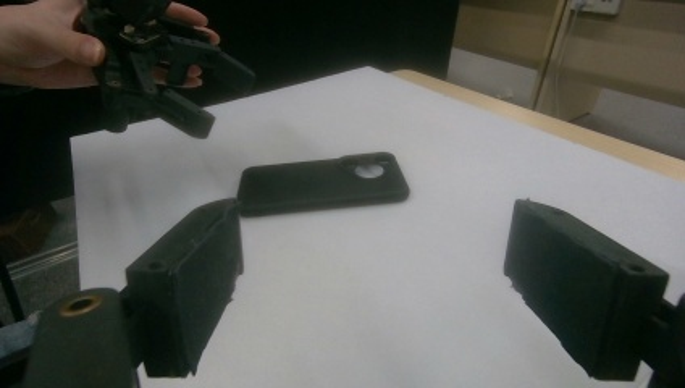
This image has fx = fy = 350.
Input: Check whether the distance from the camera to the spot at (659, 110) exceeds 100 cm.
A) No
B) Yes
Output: B
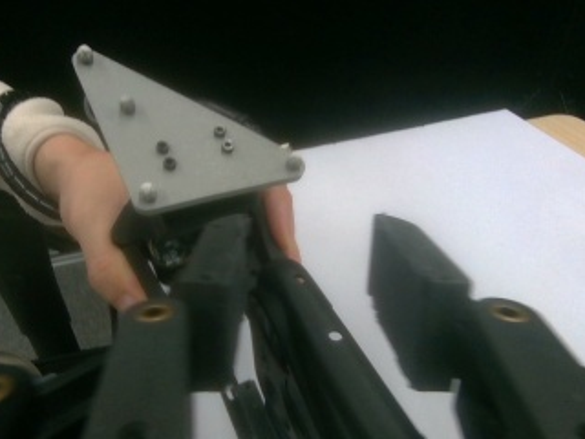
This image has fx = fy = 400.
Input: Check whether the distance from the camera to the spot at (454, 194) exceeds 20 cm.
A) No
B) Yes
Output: B
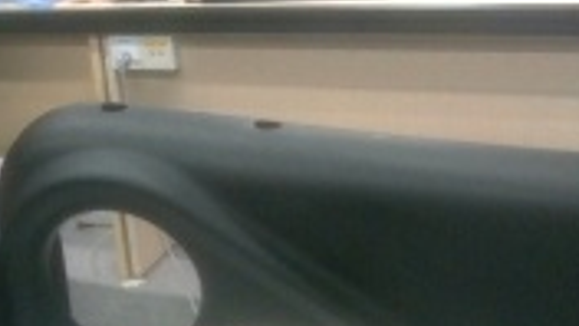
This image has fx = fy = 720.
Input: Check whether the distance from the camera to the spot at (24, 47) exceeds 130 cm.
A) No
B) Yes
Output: B
